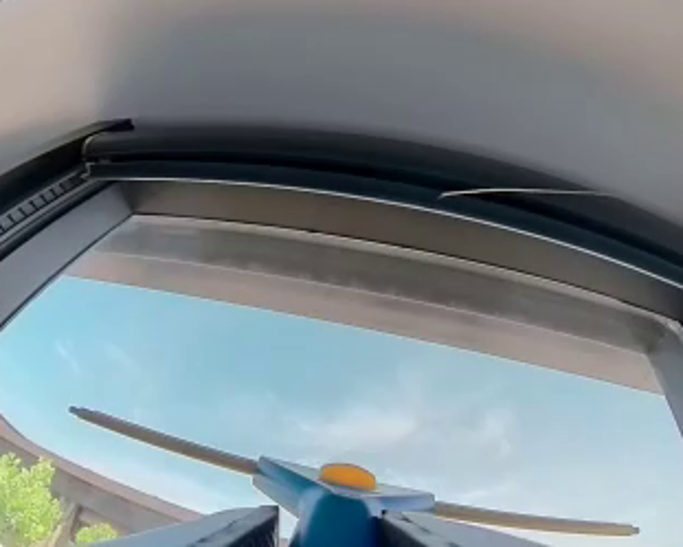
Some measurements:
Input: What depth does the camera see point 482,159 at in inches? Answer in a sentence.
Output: The estimated depth of point 482,159 from the camera is 12.4 in.
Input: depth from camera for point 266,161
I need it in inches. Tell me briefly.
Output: The image puts point 266,161 at a depth of 12.4 in.
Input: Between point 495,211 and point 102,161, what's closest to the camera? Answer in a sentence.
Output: Looking at point 495,211 and point 102,161, what sits nearer the lens is point 495,211.
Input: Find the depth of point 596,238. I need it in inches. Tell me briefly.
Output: The camera sees point 596,238 at a depth of 10.8 in.
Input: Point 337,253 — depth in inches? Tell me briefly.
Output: The distance between the lens and point 337,253 is 15.7 in.
